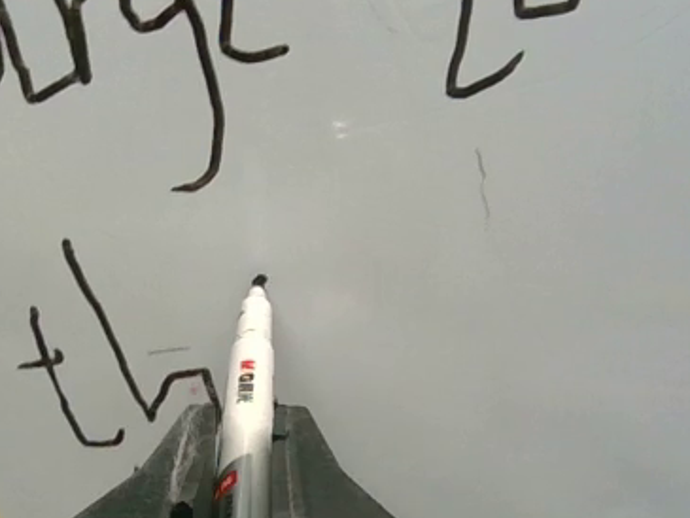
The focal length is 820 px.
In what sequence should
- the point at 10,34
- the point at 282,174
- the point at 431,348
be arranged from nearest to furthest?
the point at 10,34
the point at 282,174
the point at 431,348

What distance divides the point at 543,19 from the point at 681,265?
0.248 ft

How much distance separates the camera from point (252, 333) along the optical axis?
0.607ft

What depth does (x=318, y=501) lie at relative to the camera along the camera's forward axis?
93mm

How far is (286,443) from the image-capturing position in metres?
0.117

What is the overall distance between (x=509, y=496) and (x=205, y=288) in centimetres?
11.6

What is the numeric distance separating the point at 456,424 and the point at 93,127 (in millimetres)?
130

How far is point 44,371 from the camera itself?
21.8 cm

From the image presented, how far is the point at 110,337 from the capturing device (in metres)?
0.215

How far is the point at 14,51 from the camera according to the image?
0.593 ft

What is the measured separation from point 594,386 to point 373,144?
96mm

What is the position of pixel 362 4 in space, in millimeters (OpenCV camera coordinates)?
(3, -56, 187)

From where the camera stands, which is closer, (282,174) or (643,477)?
(282,174)

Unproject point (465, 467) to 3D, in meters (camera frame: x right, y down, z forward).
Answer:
(0.036, 0.064, 0.247)

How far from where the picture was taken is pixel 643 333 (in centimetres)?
22.8

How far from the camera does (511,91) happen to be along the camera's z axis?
7.75 inches

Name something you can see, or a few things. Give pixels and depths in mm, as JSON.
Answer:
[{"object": "marker", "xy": [248, 358], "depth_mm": 175}]

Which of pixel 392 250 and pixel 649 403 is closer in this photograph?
pixel 392 250
